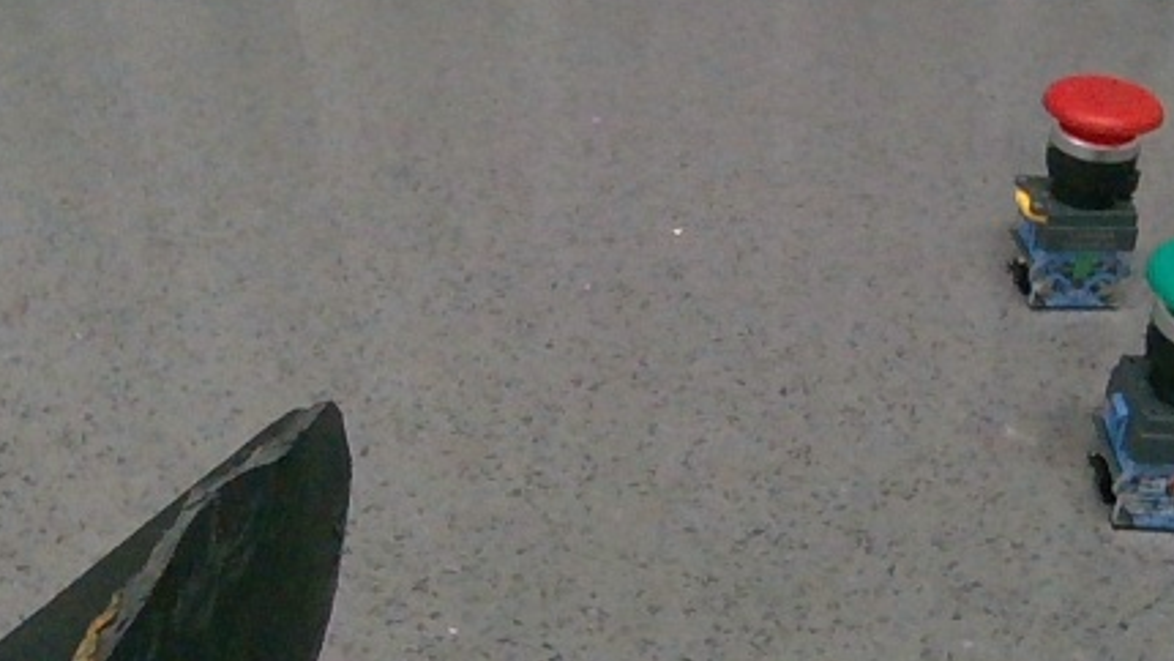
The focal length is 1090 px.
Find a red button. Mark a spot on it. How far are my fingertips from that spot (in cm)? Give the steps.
Where the fingertips would meet: pixel (774, 428), depth ≈ 10.2 cm
Red button: pixel (1107, 113), depth ≈ 34.1 cm
Ahead = object depth − fingertip depth = 34.1 − 10.2 = 23.9 cm
Right of the fingertips ≈ 12.5 cm
Down from the fingertips ≈ -4.8 cm
Total distance = √(ahead² + right² + down²) = √(23.9² + 12.5² + (-4.8)²) = 27.4 cm
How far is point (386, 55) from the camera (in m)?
0.56
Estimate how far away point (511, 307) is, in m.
0.37
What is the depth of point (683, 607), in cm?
26.2
